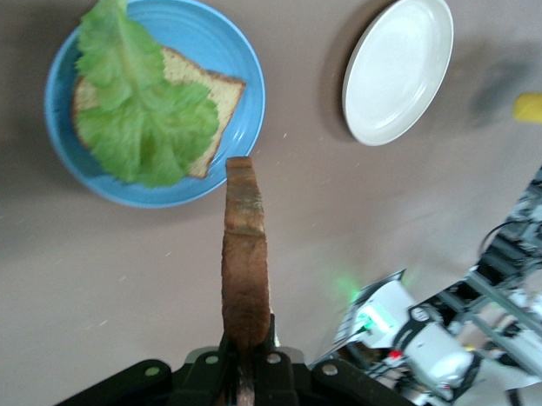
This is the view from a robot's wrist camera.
What depth does the camera see the plate near (211, 41) at? 0.325 m
How far into the scene is the point at (472, 221), counting from the camera? 0.975 m
Tell me how far into the scene the point at (285, 271) sits, measured from the camera. 0.610 m
Checking: how far is the point at (132, 59) from my camera right now? 0.258 m
